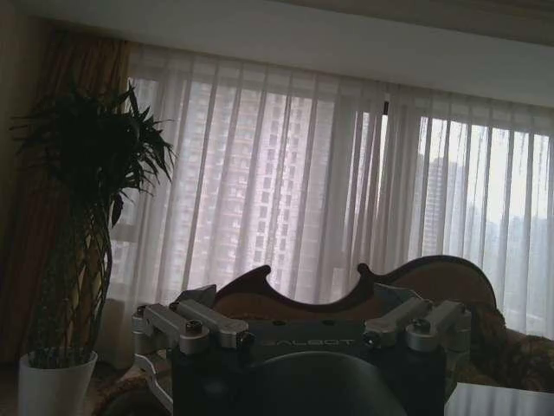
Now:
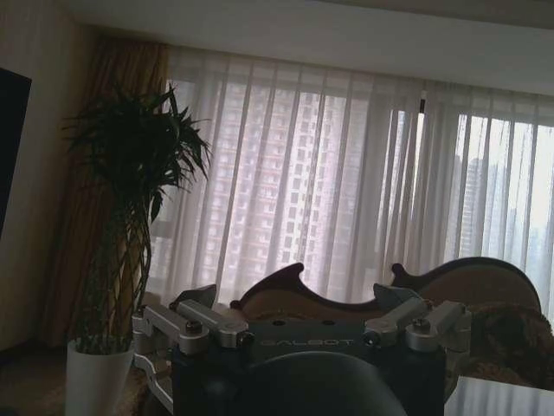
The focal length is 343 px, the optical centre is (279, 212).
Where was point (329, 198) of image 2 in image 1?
[297, 199]
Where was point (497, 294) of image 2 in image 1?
[456, 290]
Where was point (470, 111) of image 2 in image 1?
[431, 113]
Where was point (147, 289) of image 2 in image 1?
[109, 296]
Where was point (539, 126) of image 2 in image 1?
[494, 129]
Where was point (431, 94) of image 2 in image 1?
[394, 96]
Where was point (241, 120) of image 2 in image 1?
[206, 120]
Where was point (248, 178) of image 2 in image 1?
[217, 177]
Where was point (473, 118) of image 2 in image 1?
[434, 120]
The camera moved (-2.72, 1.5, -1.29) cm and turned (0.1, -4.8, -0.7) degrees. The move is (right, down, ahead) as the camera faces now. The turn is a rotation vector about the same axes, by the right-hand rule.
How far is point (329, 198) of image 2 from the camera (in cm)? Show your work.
In image 1: (297, 199)
Lens distortion: small
With the camera's turn undone = (297, 199) rotated by (-0.1, 4.8, 0.7) degrees = (326, 200)
Disparity in x = 326 - 329 = -3 px, too small to triangulate
Depth by eye: about 249.9 cm
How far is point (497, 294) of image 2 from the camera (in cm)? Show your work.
In image 1: (456, 290)
Lens distortion: small
With the camera's turn undone = (456, 290) rotated by (-0.1, 4.8, 0.7) degrees = (493, 297)
Disparity in x = 493 - 497 = -4 px, too small to triangulate
Depth by eye: about 178.6 cm
